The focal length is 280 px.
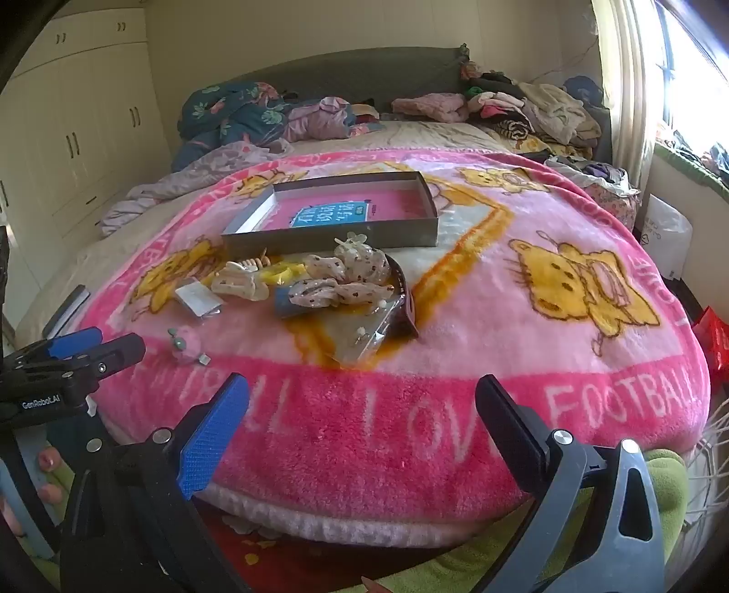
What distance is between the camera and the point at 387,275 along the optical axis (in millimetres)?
274

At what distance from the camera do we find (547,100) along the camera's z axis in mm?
1109

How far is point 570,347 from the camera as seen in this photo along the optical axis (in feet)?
0.682

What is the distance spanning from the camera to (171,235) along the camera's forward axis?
50.1cm

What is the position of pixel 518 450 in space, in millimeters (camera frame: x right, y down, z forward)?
(50, 48, 69)

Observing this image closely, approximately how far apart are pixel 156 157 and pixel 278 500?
123.21 inches

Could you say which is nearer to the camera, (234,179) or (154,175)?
(234,179)

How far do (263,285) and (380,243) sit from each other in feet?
0.504

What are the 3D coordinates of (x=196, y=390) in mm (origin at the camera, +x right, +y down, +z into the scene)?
(-161, 88, 228)

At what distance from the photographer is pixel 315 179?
517 mm

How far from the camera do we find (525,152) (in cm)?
126.4

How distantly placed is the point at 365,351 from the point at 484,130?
5.460 feet

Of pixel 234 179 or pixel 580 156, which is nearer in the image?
pixel 234 179

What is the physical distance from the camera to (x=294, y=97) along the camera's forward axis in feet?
5.425

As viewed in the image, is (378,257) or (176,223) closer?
(378,257)

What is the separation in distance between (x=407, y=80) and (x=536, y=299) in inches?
81.05

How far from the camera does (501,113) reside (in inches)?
48.13
